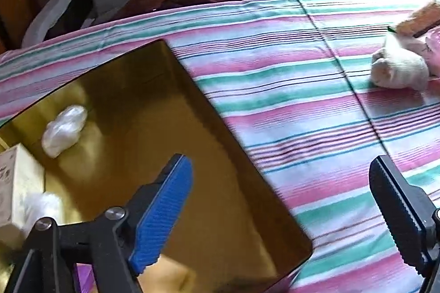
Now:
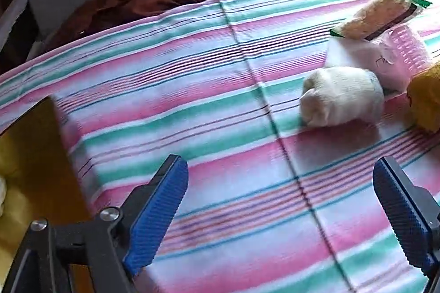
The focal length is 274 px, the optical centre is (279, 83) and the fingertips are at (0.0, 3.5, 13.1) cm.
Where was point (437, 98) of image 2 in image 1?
out of view
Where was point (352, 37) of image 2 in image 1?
[404, 34]
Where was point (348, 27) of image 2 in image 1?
[401, 25]
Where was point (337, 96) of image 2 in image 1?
[399, 64]
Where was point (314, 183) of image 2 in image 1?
[382, 125]
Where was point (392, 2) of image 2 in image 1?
[436, 7]
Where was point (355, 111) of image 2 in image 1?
[409, 78]
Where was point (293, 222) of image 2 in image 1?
[368, 148]
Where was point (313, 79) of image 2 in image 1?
[381, 52]
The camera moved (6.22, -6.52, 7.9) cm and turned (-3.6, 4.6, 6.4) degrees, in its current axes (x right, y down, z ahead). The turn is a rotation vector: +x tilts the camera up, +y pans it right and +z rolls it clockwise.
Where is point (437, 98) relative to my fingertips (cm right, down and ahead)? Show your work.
Match in image 1: out of view, so can't triangulate
Estimated depth ≈ 22.0 cm
Right of the camera ≈ 14.5 cm
Down from the camera ≈ 1.3 cm
Offset = (right, down, depth) − fingertips = (14.5, 1.3, 22.0) − (0.0, 3.5, 13.1) = (14.5, -2.2, 8.9) cm
Is that point where the fingertips would close? no
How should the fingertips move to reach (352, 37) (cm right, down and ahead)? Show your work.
Match in image 1: (404, 34)
Lens distortion: too large to triangulate
Estimated depth ≈ 30.7 cm
Right of the camera ≈ 8.5 cm
Down from the camera ≈ -5.4 cm
Offset = (right, down, depth) − fingertips = (8.5, -5.4, 30.7) − (0.0, 3.5, 13.1) = (8.5, -8.9, 17.6) cm
Is that point where the fingertips would close? no
